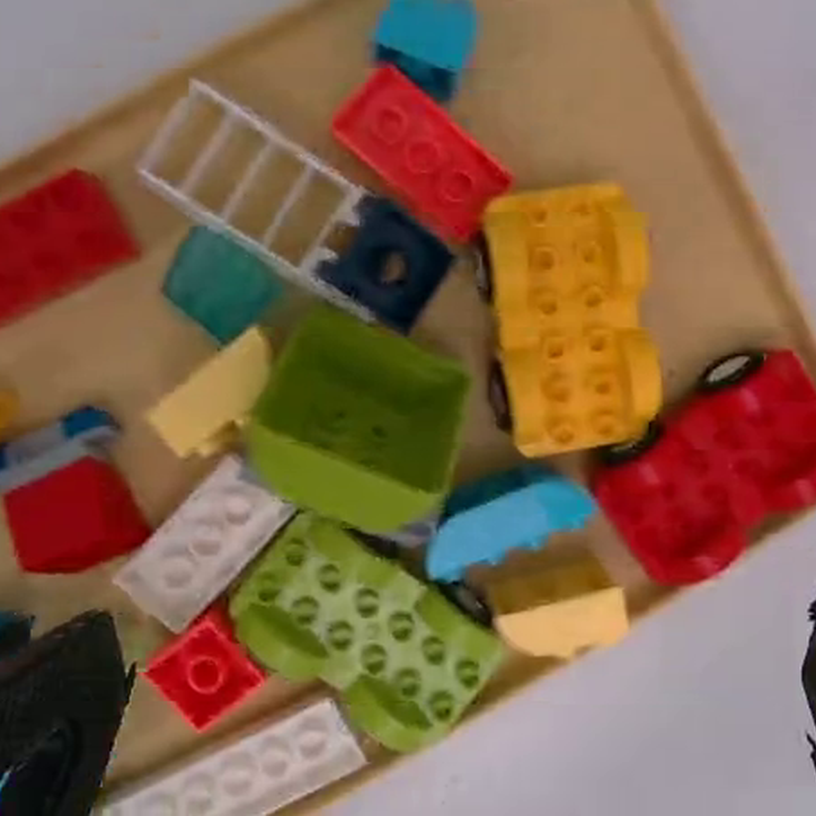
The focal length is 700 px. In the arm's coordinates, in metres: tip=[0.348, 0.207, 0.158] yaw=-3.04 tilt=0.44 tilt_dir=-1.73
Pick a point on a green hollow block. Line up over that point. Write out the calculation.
Green hollow block: at (360, 412)
Spot straight below the gripper: (418, 492)
Error right in the picture: about -0.018 m
Error up in the picture: about 0.022 m
Picture right, in the arm's axes = (cos(yaw), sin(yaw)) = (cos(-3.04), sin(-3.04)) = (-0.995, -0.101)
Picture up, in the arm's axes = (-sin(yaw), cos(yaw)) = (0.101, -0.995)
Move = error right * picture right + error up * picture up = -0.018 * (-0.995, -0.101) + 0.022 * (0.101, -0.995) = (0.020, -0.020) m
Target = tip + move = (0.348, 0.207) + (0.020, -0.020) = (0.368, 0.187) m
Length of the move = sqrt(0.020^2 + (-0.020)^2) = 0.028 m
Lined up to begin with (within 0.02 m)? 0.028 >= 0.02, so no
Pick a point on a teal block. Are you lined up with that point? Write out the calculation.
Teal block: at (511, 516)
Spot straight below the gripper: (418, 492)
Error right in the picture: about 0.035 m
Error up in the picture: about -0.016 m
Picture right, in the arm's axes = (cos(yaw), sin(yaw)) = (cos(-3.04), sin(-3.04)) = (-0.995, -0.101)
Picture up, in the arm's axes = (-sin(yaw), cos(yaw)) = (0.101, -0.995)
Move = error right * picture right + error up * picture up = 0.035 * (-0.995, -0.101) + (-0.016) * (0.101, -0.995) = (-0.036, 0.012) m
Target = tip + move = (0.348, 0.207) + (-0.036, 0.012) = (0.312, 0.219) m
Length of the move = sqrt((-0.036)^2 + 0.012^2) = 0.038 m
Lined up (within 0.02 m)? 0.038 >= 0.02, so no
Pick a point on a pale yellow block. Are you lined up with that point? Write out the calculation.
Pale yellow block: at (559, 610)
Spot straight below the gripper: (418, 492)
Error right in the picture: about 0.053 m
Error up in the picture: about -0.052 m
Picture right, in the arm's axes = (cos(yaw), sin(yaw)) = (cos(-3.04), sin(-3.04)) = (-0.995, -0.101)
Picture up, in the arm's axes = (-sin(yaw), cos(yaw)) = (0.101, -0.995)
Move = error right * picture right + error up * picture up = 0.053 * (-0.995, -0.101) + (-0.052) * (0.101, -0.995) = (-0.058, 0.046) m
Target = tip + move = (0.348, 0.207) + (-0.058, 0.046) = (0.290, 0.253) m
Length of the move = sqrt((-0.058)^2 + 0.046^2) = 0.074 m
Lined up (within 0.02 m)? 0.074 >= 0.02, so no
